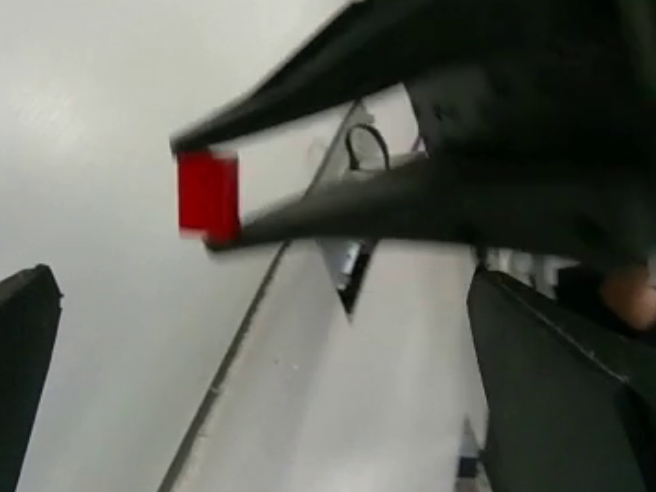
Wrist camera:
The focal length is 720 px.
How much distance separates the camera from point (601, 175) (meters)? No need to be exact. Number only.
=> 0.16
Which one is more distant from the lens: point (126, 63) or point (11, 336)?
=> point (126, 63)
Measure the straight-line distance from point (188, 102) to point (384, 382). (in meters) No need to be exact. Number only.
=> 0.40
